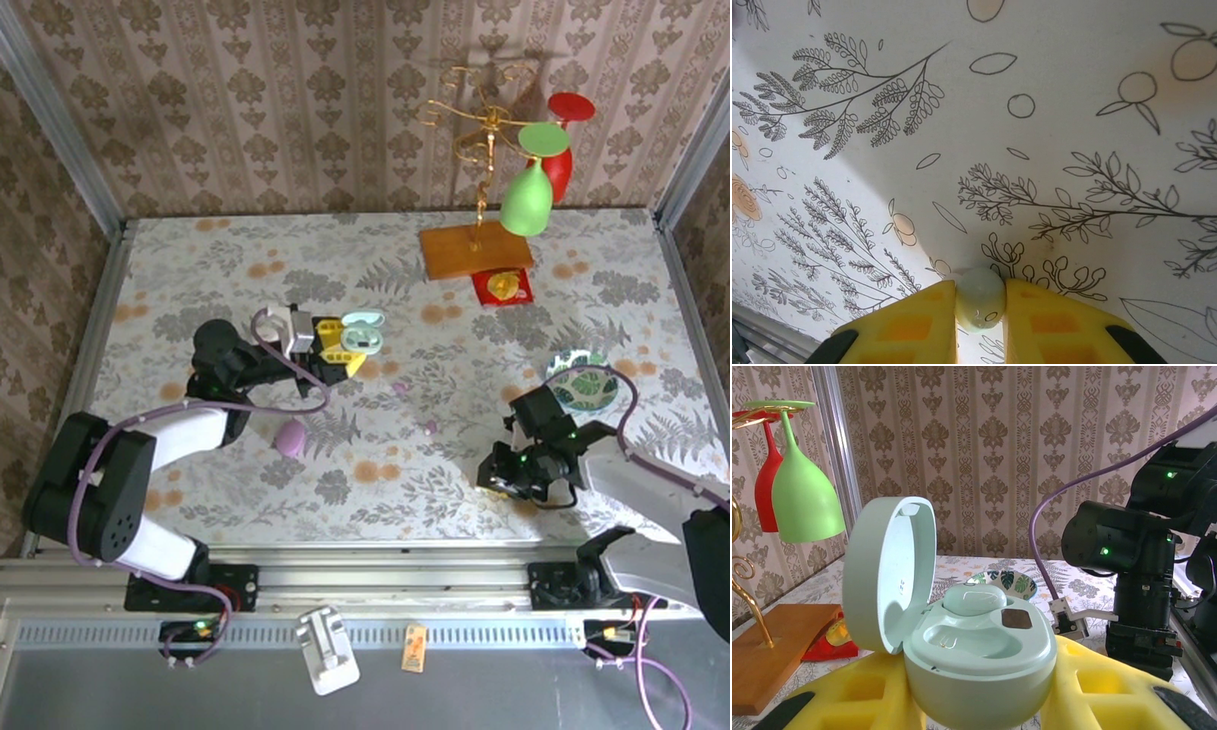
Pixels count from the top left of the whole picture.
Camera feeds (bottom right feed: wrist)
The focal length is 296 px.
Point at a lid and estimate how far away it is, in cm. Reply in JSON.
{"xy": [887, 574], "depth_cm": 8.5}
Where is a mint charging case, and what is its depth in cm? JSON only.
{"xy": [978, 650], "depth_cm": 7.1}
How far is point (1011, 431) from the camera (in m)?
0.677
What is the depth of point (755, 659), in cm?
40.9
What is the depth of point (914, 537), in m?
0.106
